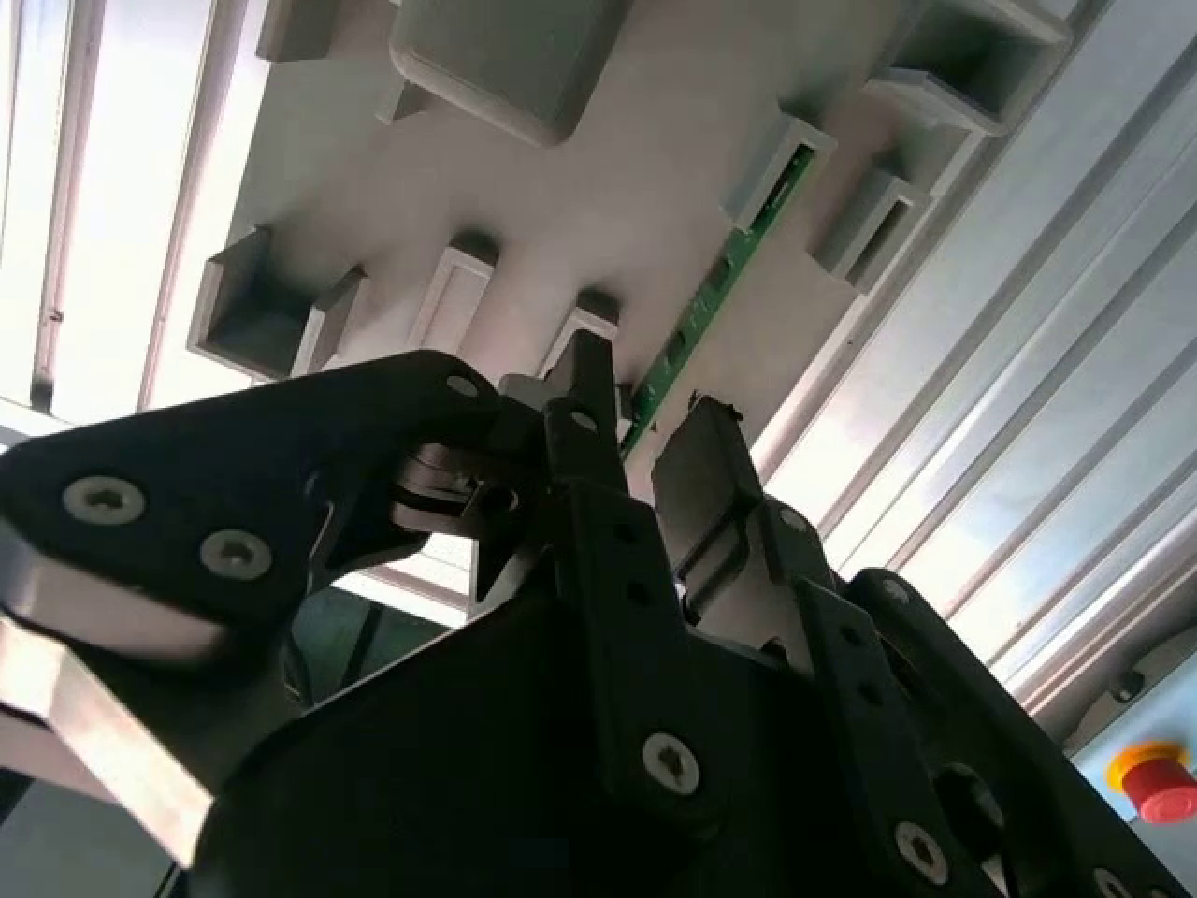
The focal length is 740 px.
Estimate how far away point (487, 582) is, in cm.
11.0
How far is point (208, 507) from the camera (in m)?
0.074
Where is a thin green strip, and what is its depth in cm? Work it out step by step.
Pixel: (741, 244)
Endpoints: (634, 421), (803, 147)
Apparent span = √((803 − 634)² + (421 − 147)²) = 322 px
Physical span ≈ 10.7 cm
Depth = focal length × physical span / apparent span = 740 × 10.7 / 322 = 24.6 cm
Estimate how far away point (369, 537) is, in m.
0.102
